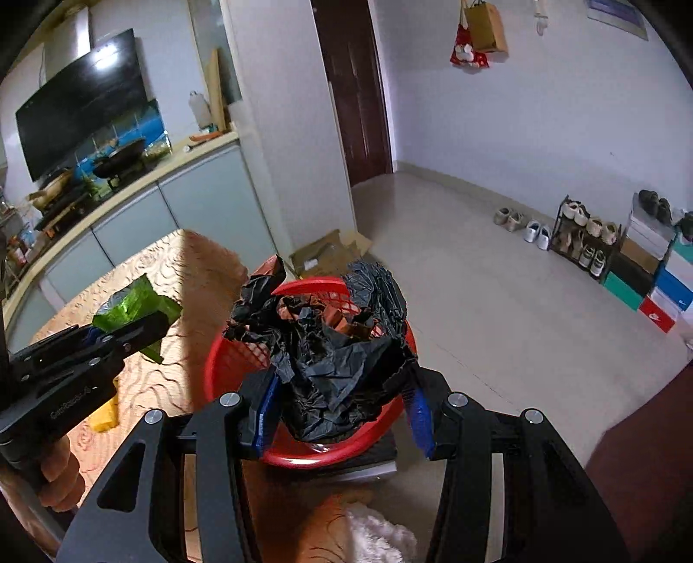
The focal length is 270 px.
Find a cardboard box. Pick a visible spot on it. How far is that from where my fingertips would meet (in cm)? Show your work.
Where the fingertips would meet: at (346, 358), depth: about 12.9 cm
Cardboard box: at (325, 257), depth: about 107.4 cm
Ahead = object depth - fingertip depth = 107.4 - 12.9 = 94.5 cm
Right of the fingertips: about -7.5 cm
Down from the fingertips: about -14.8 cm
Straight-line distance = sqrt(ahead^2 + right^2 + down^2) = sqrt(94.5^2 + (-7.5)^2 + (-14.8)^2) = 95.9 cm
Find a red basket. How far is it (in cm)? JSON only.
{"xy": [229, 360], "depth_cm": 26.1}
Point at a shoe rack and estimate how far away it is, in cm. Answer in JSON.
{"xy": [564, 223], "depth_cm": 105.0}
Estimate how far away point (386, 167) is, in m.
2.20
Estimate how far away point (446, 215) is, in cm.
157.5
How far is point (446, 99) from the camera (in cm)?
142.5
